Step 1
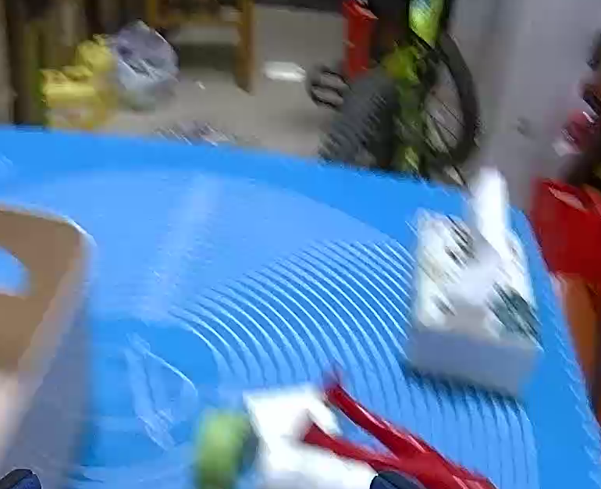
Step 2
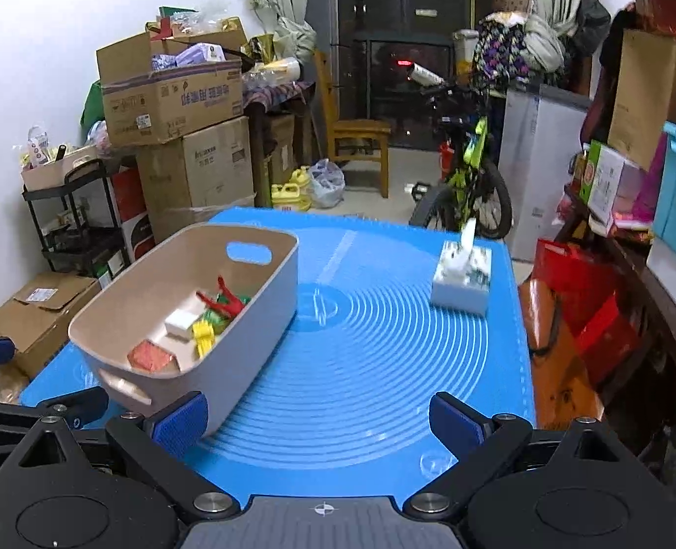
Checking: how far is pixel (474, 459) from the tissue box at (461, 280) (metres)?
0.50 m
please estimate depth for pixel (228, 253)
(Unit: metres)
0.57 m
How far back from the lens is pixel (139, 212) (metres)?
1.25 m
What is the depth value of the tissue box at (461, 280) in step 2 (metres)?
0.54 m
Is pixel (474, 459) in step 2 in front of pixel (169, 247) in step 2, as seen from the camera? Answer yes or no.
Yes
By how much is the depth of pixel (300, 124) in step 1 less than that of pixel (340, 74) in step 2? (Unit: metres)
0.62 m
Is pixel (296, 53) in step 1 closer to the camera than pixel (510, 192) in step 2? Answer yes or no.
No
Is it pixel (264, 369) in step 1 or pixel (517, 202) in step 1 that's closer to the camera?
Pixel (264, 369) in step 1
